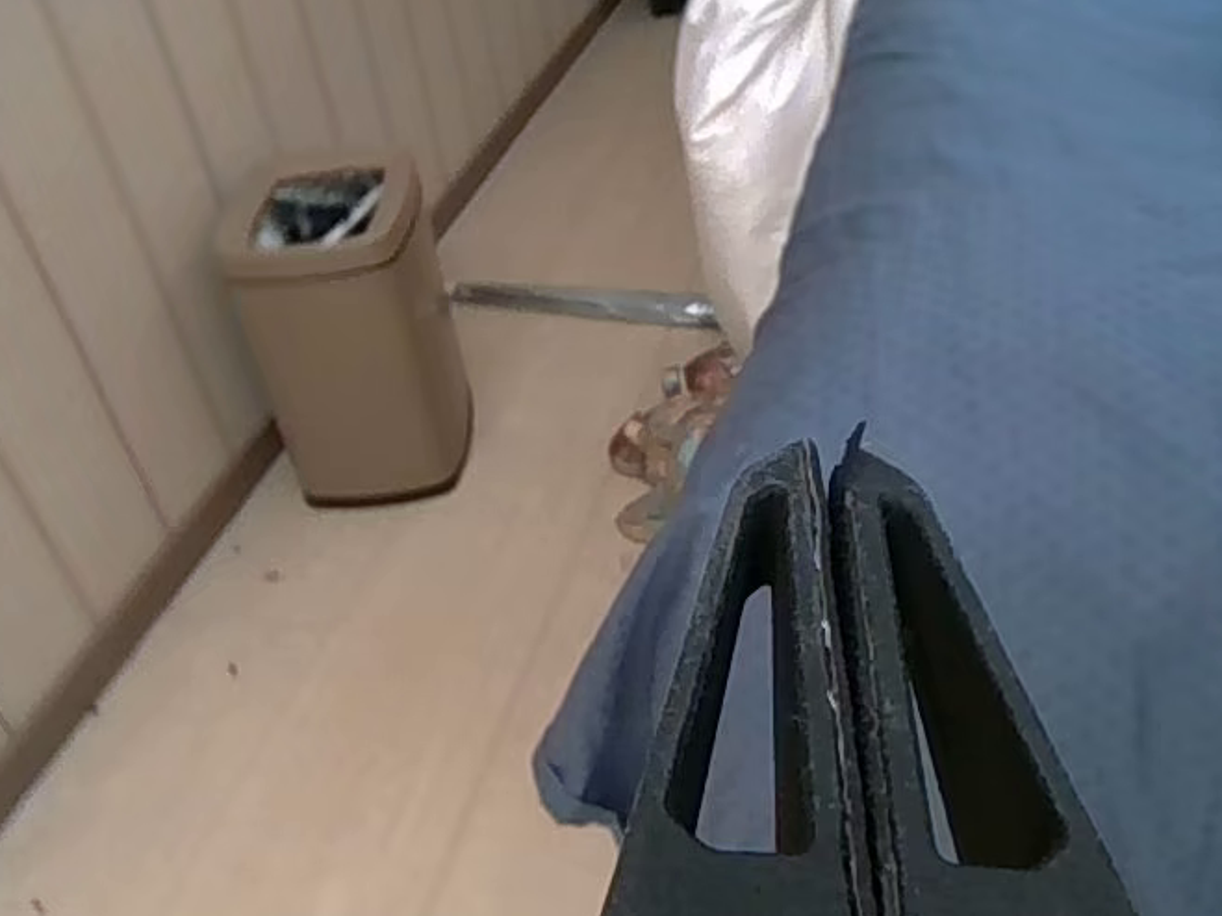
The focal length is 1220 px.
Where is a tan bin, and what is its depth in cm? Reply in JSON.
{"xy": [340, 305], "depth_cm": 125.4}
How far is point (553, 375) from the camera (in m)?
1.601
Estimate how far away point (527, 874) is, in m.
1.099
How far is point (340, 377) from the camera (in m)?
1.322
